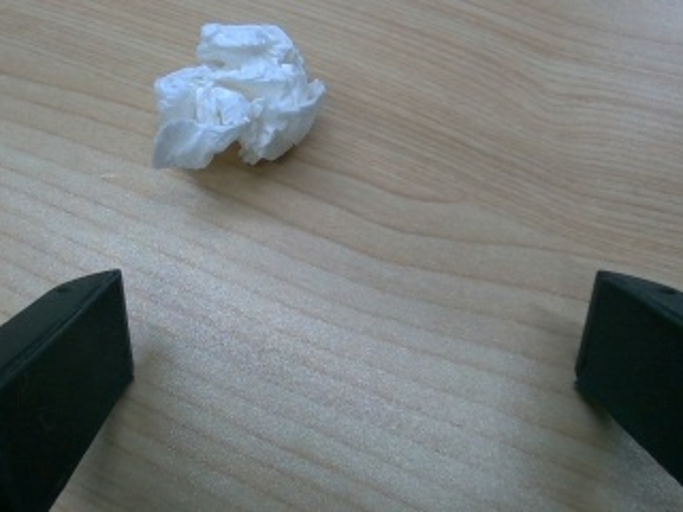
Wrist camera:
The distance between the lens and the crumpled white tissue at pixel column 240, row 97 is 98 millimetres.
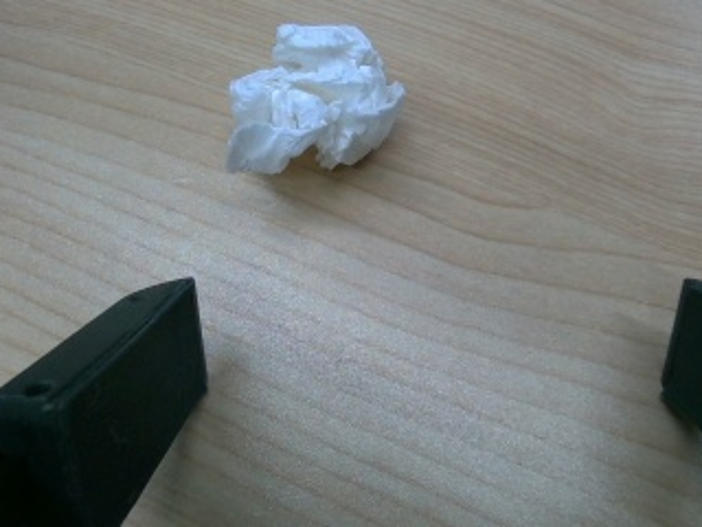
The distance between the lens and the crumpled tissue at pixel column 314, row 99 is 100 millimetres.
